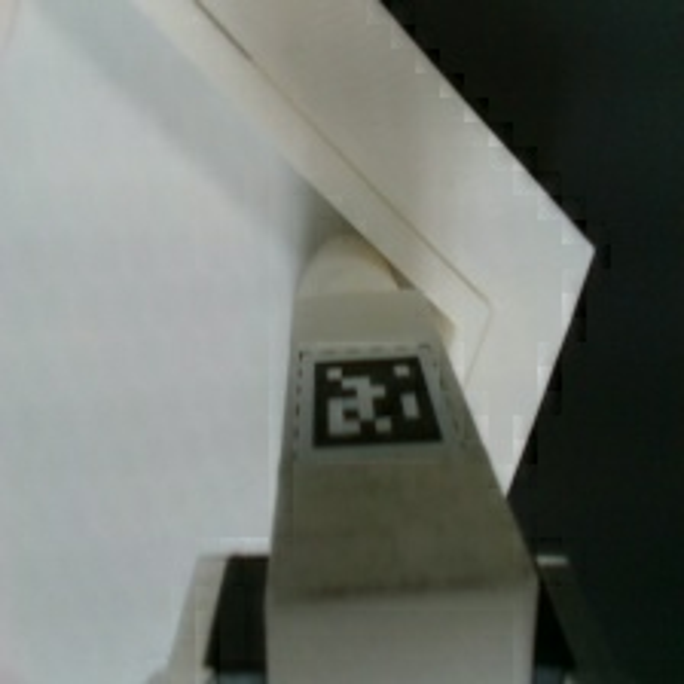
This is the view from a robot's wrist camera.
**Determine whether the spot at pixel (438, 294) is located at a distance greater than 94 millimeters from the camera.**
Yes

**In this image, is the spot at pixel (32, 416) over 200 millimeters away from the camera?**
No

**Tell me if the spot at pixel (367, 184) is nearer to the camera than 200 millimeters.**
Yes

